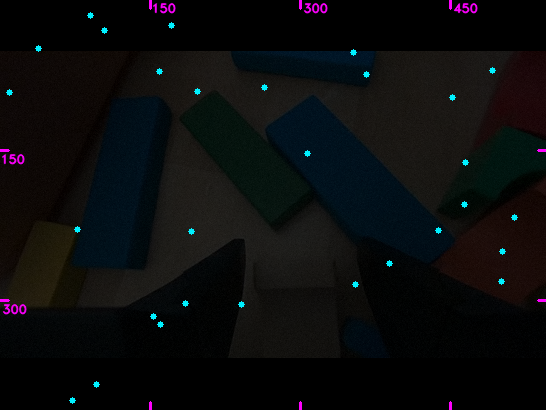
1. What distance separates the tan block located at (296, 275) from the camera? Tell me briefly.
Depth: 4.1 inches.
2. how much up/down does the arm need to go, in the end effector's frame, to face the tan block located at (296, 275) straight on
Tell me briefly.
You need 0.2 inches down.
